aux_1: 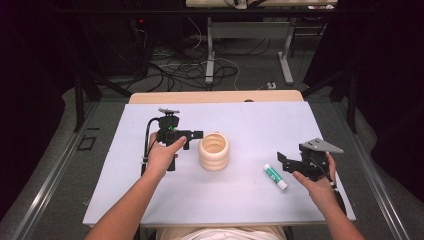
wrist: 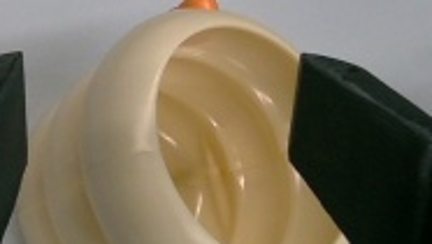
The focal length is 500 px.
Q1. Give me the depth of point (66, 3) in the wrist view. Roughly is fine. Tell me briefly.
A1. Its depth is about 0.25 m.

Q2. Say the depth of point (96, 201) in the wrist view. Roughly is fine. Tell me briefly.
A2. Looks like 0.14 m.

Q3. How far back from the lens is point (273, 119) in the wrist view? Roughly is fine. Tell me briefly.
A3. Looks like 0.21 m.

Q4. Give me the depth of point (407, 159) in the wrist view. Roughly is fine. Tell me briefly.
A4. Approximately 0.08 m.

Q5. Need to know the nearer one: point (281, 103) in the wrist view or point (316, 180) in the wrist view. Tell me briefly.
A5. I'd say point (316, 180) in the wrist view.

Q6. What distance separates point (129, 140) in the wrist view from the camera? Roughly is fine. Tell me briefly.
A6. I'd say 0.14 m.

